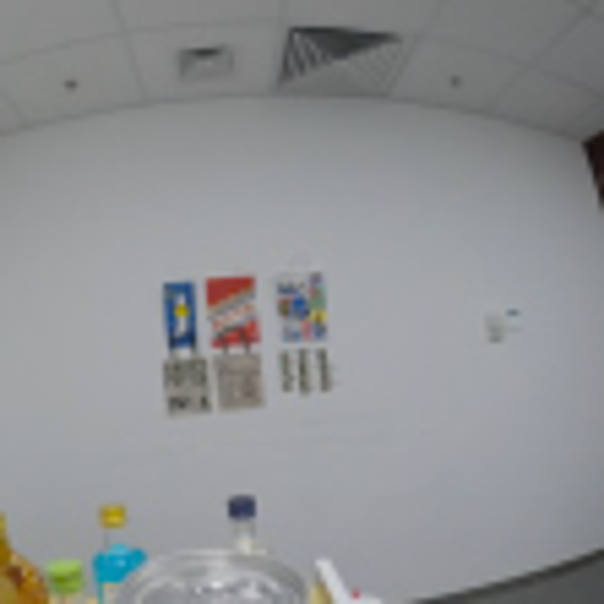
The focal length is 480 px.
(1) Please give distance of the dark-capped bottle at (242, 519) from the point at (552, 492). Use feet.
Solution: It's about 8.2 ft.
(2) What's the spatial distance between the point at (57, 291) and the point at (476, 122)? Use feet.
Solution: I get 7.6 ft.
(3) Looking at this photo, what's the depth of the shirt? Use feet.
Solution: I don't see the shirt anywhere in the frame.
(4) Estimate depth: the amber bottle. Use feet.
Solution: 0.8 ft or so.
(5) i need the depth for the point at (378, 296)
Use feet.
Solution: It's 7.0 ft away.
